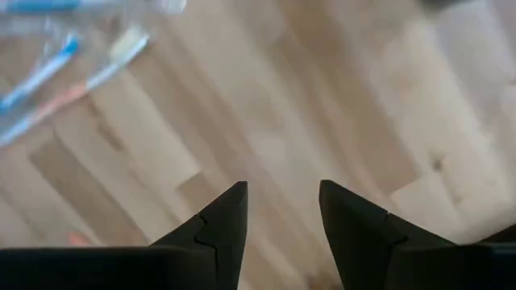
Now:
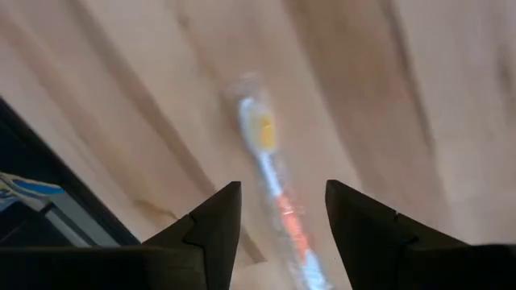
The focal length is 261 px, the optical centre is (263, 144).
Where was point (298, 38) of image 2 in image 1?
[80, 217]
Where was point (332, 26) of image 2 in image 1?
[94, 211]
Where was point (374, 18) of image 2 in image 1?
[110, 206]
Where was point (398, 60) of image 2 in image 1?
[129, 222]
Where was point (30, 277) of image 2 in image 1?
on the gripper
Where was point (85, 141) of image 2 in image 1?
out of view
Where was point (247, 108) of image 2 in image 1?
hidden
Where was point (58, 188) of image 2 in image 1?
out of view
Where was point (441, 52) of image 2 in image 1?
[146, 216]
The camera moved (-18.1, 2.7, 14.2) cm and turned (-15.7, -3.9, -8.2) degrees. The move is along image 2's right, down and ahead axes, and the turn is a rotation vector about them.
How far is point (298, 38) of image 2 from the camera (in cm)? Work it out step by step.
Same point in image 1: (80, 217)
Lens distortion: small
Without the rotation = (80, 217) rotated by (15.7, 3.9, 8.2) degrees = (106, 119)
Disparity in x = 106 − 298 = -192 px
Pixels from centre = 106 − 263 = -157 px
Depth = (focal length × move right − pixels from centre × move ahead) ÷ disparity = (261 × (-18.1) − (-157) × 14.2) ÷ (-192) = (-4724.1 − (-2229.4)) ÷ (-192) = -2494.7 ÷ (-192) = 13.0 cm
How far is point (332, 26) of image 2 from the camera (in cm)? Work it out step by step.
Same point in image 1: (94, 211)
Lens distortion: small
Without the rotation = (94, 211) rotated by (15.7, 3.9, 8.2) degrees = (119, 115)
Disparity in x = 119 − 332 = -213 px
Pixels from centre = 119 − 263 = -144 px
Depth = (focal length × move right − pixels from centre × move ahead) ÷ disparity = (261 × (-18.1) − (-144) × 14.2) ÷ (-213) = (-4724.1 − (-2044.8)) ÷ (-213) = -2679.3 ÷ (-213) = 12.6 cm
